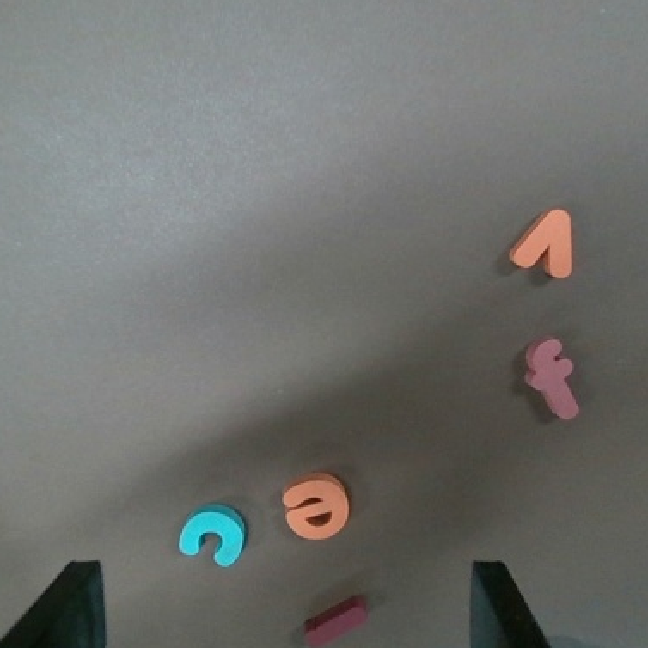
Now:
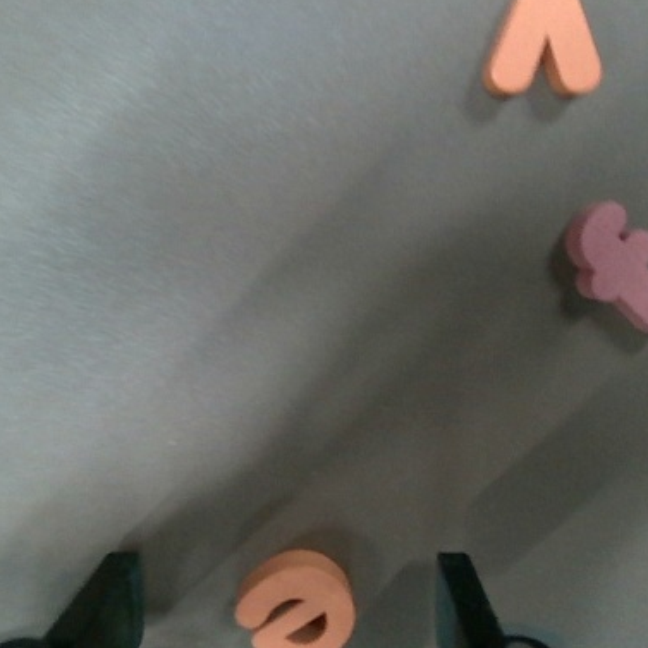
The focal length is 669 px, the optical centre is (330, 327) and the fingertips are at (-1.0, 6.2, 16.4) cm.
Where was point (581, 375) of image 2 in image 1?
[512, 426]
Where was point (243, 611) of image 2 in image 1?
[287, 496]
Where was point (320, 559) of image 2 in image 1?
[336, 481]
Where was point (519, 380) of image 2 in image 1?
[478, 419]
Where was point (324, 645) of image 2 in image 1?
[326, 529]
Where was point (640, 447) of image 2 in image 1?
[534, 476]
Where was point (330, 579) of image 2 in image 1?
[340, 493]
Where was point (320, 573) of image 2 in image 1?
[336, 488]
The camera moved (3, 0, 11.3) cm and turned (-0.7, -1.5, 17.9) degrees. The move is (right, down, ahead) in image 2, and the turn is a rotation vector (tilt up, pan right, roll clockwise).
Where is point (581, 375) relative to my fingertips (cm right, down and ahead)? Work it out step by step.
Match in image 1: (512, 426)
Lens distortion: small
Corrected for the turn = (512, 426) rotated by (0.7, 1.5, -17.9) degrees = (551, 355)
Shift in x = 551 − 581 = -30 px
Pixels from centre = 551 − 330 = 221 px
Depth = (focal length × move right − pixels from centre × move ahead) / shift = (669 × 3 − 221 × 11.3) / (-30) = (2007 − 2497.3) / (-30) = -490.3 / (-30) = 16.3 cm
Right of the camera = (x − centre x) × depth / focal length = (581 − 330) × 16.3 / 669 = 6.1 cm
Down from the camera = (y − centre y) × depth / focal length = (375 − 327) × 16.3 / 669 = 1.2 cm
From the fingertips = (right, down, depth) − fingertips = (6.1, 1.2, 16.3) − (-1.0, 6.2, 16.4) = (7.1, -5.0, -0.1) cm
Would the fingertips close on that exact spot? no
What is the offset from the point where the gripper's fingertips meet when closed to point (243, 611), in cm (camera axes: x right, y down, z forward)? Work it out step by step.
Match in image 1: (287, 496)
Lens distortion: small
Corrected for the turn = (287, 496) rotated by (0.7, 1.5, -17.9) degrees = (357, 490)
Shift in y = 490 − 611 = -121 px
Pixels from centre = 490 − 327 = 163 px
Depth = (focal length × move down − pixels from centre × move ahead) / shift = (669 × 0 − 163 × 11.3) / (-121) = (0 − 1841.9) / (-121) = -1841.9 / (-121) = 15.2 cm
Right of the camera = (x − centre x) × depth / focal length = (243 − 330) × 15.2 / 669 = -2.0 cm
Down from the camera = (y − centre y) × depth / focal length = (611 − 327) × 15.2 / 669 = 6.5 cm
From the fingertips = (right, down, depth) − fingertips = (-2.0, 6.5, 15.2) − (-1.0, 6.2, 16.4) = (-1.0, 0.3, -1.2) cm
Would the fingertips close on that exact spot? yes
